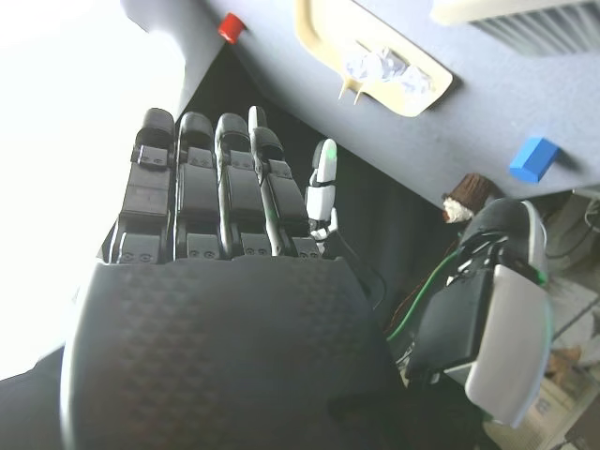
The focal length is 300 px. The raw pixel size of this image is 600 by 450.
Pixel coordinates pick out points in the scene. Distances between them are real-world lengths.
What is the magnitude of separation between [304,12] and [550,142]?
0.958 ft

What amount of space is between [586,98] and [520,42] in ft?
0.222

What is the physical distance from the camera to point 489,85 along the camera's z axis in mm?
262

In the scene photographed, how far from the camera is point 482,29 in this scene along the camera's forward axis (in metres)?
0.214

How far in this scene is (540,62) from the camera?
0.207 meters

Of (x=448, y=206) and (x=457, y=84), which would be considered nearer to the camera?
(x=457, y=84)

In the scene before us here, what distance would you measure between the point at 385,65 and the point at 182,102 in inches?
17.67

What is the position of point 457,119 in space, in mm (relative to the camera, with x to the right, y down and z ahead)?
(183, -144, 344)

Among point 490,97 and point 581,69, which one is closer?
point 581,69

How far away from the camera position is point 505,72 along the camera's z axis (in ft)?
0.776

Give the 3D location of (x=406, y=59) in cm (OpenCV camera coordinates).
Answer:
(10.4, -18.1, 28.9)

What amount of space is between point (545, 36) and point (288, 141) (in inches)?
22.91

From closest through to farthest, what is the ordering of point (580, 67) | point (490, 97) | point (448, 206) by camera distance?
point (580, 67) → point (490, 97) → point (448, 206)

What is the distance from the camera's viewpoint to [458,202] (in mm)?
445

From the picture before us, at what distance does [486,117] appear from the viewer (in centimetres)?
30.8

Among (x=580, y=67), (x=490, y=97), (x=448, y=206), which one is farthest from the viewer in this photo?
(x=448, y=206)

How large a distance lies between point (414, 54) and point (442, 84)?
4.0 cm

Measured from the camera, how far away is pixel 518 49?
20.9 centimetres

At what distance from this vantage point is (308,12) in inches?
12.63

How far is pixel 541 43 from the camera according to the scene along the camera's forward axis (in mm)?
194

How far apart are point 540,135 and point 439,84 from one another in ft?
0.362

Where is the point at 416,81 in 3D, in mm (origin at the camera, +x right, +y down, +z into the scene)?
(115, -160, 291)
